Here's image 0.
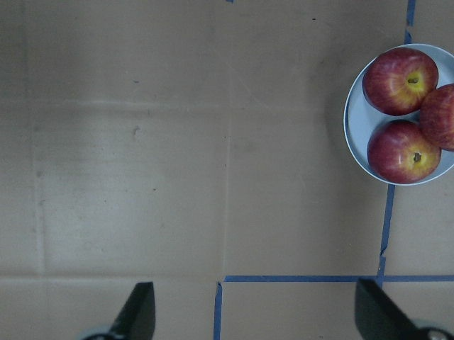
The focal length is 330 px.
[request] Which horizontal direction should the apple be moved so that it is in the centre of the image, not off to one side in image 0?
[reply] Left
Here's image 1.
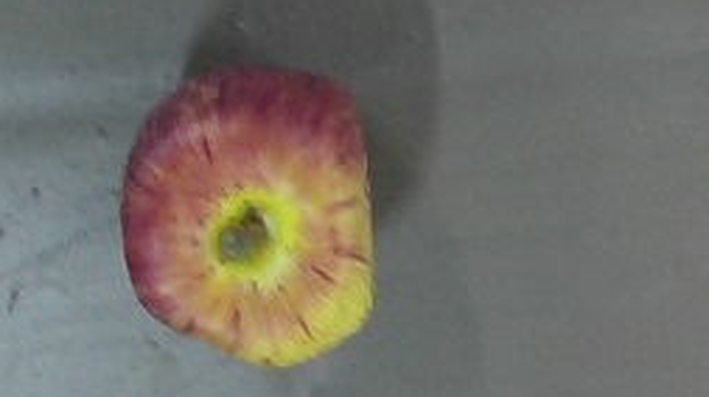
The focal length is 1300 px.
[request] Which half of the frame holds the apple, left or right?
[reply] Left
